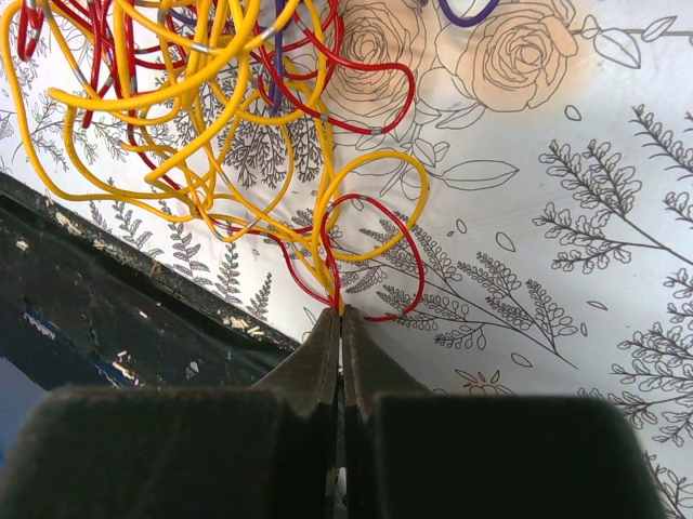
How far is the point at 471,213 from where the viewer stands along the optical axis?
123 millimetres

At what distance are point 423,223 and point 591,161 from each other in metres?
0.047

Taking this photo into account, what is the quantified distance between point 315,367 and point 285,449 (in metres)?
0.051

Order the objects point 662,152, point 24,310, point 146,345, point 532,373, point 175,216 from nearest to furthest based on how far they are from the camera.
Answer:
point 662,152, point 532,373, point 175,216, point 146,345, point 24,310

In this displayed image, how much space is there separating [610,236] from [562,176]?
19 mm

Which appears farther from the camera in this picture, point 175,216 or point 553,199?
point 175,216

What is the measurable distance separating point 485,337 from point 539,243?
34mm

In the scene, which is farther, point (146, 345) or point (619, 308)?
point (146, 345)

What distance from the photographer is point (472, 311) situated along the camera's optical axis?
131 mm

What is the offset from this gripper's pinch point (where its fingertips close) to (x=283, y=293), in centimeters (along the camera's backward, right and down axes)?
(-1.6, -2.3, -0.8)

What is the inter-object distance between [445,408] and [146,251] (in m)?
0.192

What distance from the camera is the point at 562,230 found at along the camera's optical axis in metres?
0.113

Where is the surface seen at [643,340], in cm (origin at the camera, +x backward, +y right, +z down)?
(-11.1, 7.8, 2.0)

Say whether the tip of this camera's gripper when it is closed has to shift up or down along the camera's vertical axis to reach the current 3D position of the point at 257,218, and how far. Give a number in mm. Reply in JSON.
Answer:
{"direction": "up", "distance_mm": 36}

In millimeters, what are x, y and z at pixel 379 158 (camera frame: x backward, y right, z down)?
(-132, 10, -33)

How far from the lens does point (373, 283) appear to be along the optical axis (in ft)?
0.476

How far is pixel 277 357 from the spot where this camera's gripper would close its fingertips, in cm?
5.5

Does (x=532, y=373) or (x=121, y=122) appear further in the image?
(x=121, y=122)

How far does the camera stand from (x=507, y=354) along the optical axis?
13.0 cm

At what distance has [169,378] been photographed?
0.739 feet

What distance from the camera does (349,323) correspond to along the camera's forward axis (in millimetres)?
124

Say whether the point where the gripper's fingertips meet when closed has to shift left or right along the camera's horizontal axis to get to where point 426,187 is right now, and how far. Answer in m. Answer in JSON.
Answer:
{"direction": "right", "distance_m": 0.025}

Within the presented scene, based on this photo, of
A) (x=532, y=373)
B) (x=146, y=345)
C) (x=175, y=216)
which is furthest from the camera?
(x=146, y=345)

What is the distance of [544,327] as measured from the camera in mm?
122

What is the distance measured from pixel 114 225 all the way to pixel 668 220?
215 millimetres

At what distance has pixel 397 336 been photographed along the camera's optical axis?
5.75 inches

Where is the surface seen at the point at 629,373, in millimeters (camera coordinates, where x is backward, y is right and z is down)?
(-115, 77, 30)
